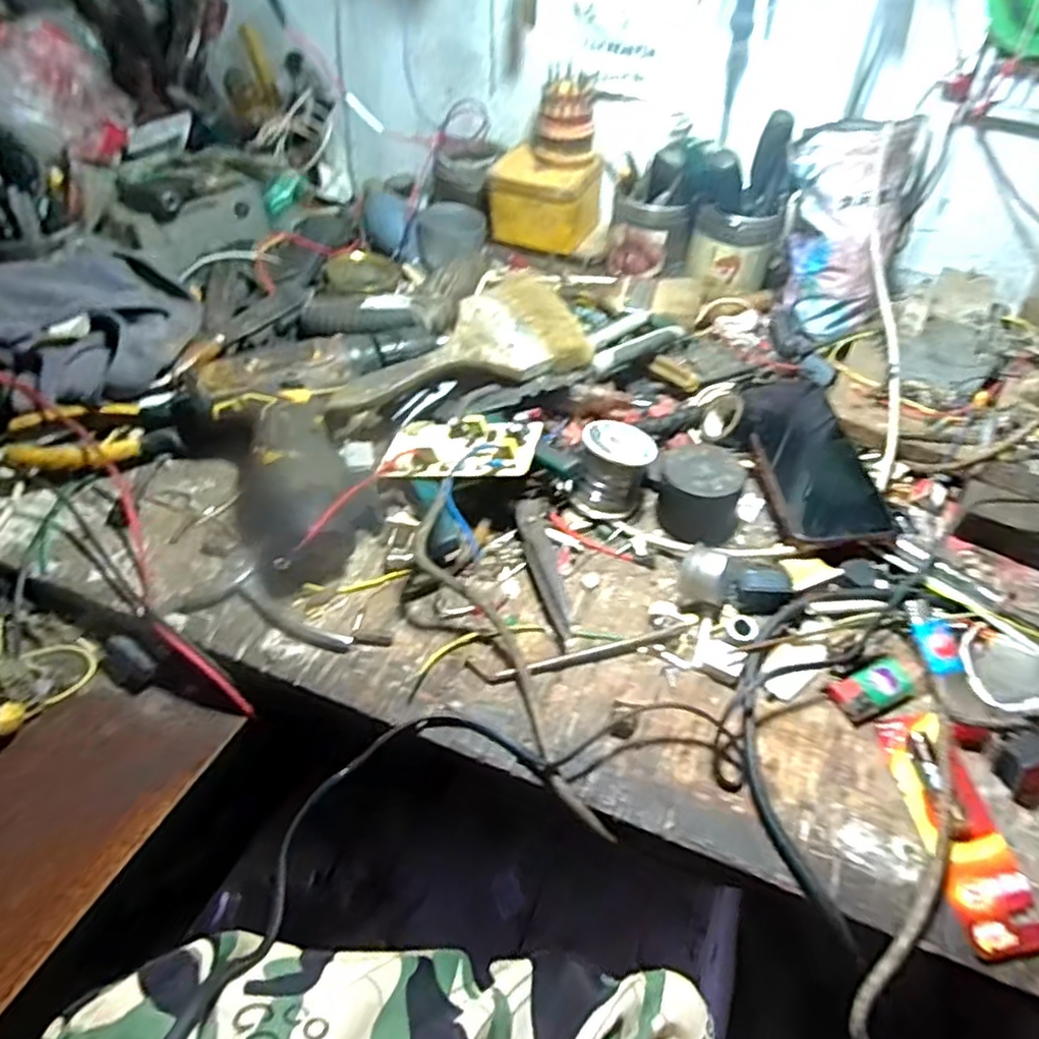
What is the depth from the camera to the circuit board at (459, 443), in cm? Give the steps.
Opposite edges: (387, 447), (536, 447)
Real size across the view ≈ 10.5 cm
Size in the image = 536 - 387 = 149 px
Focal length ≈ 710 px
Depth = focal length × real size / size in the image = 710 × 10.5 / 149 = 50.0 cm
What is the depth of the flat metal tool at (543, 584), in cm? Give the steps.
Opposite edges: (524, 498), (565, 652)
Real size across the view ≈ 10.6 cm
Size in the image = √((565 - 524)² + (652 - 498)²) = 159 px
Depth = focal length × real size / size in the image = 710 × 10.6 / 159 = 47.3 cm
